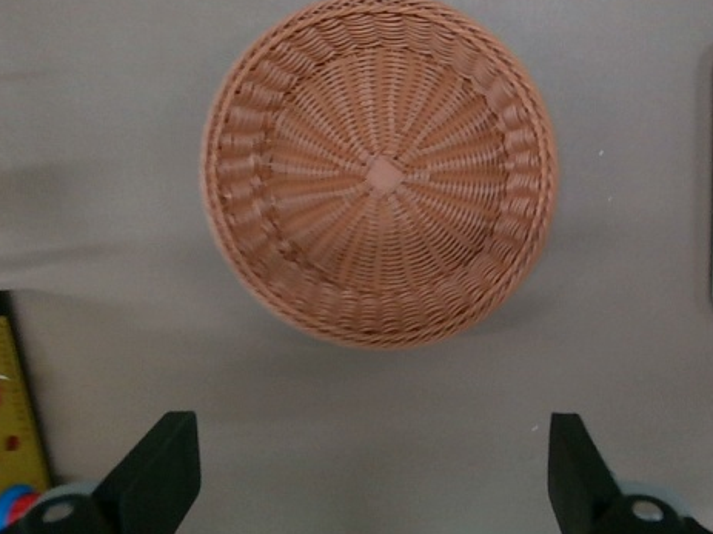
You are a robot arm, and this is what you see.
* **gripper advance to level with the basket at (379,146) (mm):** 384
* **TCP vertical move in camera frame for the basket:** up
